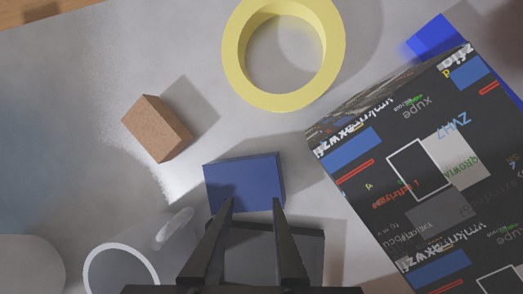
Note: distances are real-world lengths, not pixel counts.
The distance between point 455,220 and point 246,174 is 15.0 cm.
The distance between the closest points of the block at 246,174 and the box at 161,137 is 3.2 cm.
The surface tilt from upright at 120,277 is 2°.
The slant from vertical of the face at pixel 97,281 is 0°.
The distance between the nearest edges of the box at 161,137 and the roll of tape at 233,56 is 7.1 cm.
